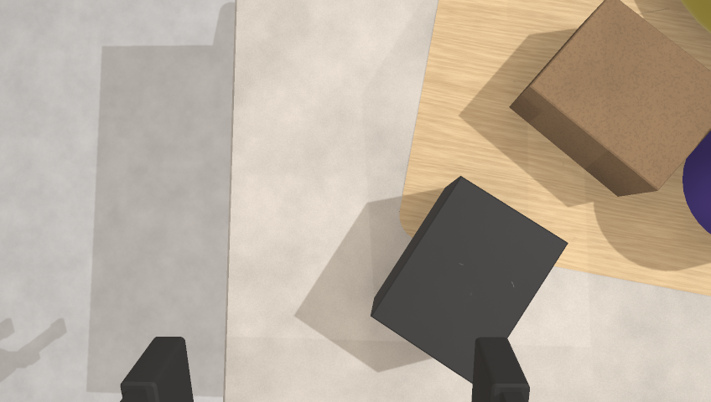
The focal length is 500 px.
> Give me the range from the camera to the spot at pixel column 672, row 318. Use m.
about 0.33 metres
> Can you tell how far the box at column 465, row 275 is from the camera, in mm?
about 262 millimetres
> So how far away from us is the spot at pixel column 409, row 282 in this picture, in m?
about 0.26 metres
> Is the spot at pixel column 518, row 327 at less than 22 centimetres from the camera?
nope
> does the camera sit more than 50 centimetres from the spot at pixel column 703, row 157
nope
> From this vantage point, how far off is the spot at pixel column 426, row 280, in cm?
about 26 centimetres
